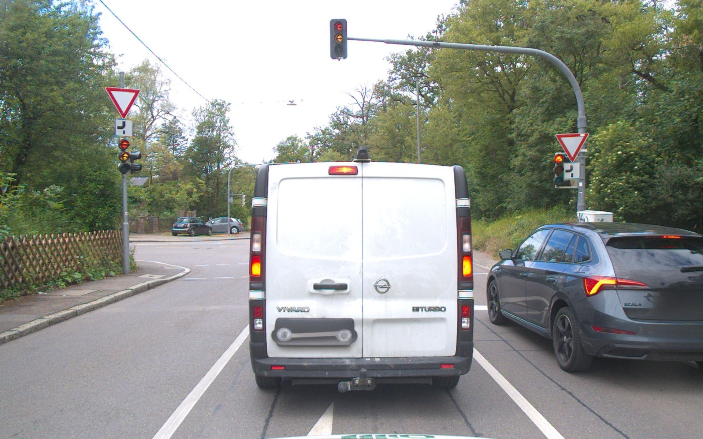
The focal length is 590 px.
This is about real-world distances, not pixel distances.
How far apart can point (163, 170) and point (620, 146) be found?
44.0 m

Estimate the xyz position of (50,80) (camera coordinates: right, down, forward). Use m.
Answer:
(-8.72, -3.67, 16.81)

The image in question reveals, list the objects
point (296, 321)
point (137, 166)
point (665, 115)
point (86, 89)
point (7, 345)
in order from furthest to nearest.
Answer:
point (137, 166) → point (665, 115) → point (86, 89) → point (7, 345) → point (296, 321)

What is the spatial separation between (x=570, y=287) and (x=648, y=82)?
56.7ft

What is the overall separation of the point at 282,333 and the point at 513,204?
27682mm

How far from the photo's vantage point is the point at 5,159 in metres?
14.7

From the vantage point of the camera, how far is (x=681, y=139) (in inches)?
729

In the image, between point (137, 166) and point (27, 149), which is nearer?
point (27, 149)

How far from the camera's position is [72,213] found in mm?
14911

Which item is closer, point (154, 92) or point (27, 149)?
point (27, 149)

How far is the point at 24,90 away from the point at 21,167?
231 cm

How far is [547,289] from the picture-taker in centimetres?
669

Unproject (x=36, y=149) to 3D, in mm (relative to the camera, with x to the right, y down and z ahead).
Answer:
(-8389, -1654, 15478)

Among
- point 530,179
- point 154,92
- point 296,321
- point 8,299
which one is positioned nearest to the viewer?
point 296,321

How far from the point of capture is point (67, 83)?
52.4 ft

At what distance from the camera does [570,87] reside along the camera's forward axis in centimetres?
2504

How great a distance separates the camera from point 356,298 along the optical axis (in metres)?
4.60

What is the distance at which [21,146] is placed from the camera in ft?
50.8

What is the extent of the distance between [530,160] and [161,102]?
51.2 meters

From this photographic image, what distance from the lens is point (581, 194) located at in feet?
72.8

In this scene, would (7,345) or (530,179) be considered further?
(530,179)

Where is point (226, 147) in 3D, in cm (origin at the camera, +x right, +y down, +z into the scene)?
(-1487, -743, 6712)

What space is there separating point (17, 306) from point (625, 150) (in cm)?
1725
